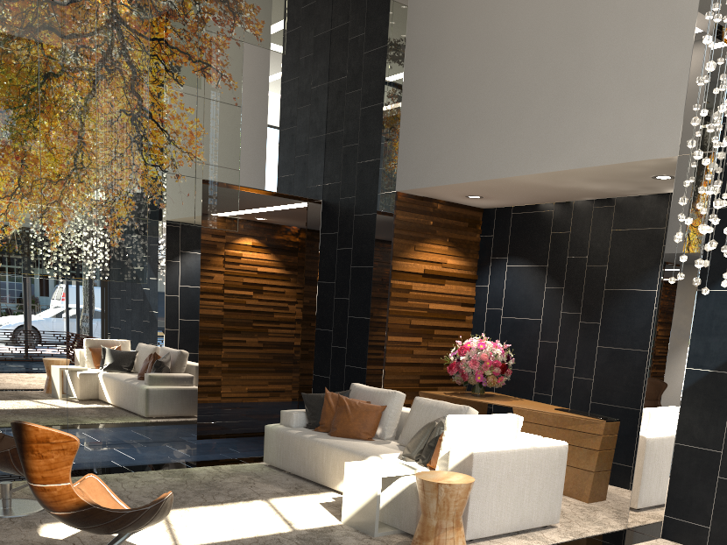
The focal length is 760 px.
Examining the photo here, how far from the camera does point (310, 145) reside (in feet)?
30.7

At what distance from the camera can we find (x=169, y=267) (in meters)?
8.26

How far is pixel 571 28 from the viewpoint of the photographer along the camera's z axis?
22.1 feet

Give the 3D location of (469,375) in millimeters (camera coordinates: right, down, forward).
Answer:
(1118, 1059, 7914)

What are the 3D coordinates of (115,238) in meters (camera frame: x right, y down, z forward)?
(-2.19, -0.27, 6.99)

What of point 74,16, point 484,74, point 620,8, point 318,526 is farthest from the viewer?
point 484,74

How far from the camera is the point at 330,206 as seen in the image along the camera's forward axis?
9292mm

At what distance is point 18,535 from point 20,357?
3.08m

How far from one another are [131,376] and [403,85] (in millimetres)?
4090

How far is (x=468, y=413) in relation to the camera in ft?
19.7

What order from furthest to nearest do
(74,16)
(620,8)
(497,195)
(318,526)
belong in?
(497,195) → (74,16) → (620,8) → (318,526)

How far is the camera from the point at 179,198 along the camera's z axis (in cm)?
737

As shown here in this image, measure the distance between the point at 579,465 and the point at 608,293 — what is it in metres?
1.86

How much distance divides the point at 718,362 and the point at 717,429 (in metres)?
0.48

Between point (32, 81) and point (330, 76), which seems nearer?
point (32, 81)

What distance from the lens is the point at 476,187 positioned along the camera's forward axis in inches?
304

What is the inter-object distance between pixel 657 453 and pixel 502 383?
8.38ft

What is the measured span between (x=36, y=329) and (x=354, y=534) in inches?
161

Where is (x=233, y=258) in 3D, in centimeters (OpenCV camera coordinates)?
(-198, -18, 1195)

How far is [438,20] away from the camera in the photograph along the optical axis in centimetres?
805

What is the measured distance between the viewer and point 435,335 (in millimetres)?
8706

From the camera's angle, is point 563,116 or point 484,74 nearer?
point 563,116

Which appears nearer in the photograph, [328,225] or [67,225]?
[67,225]
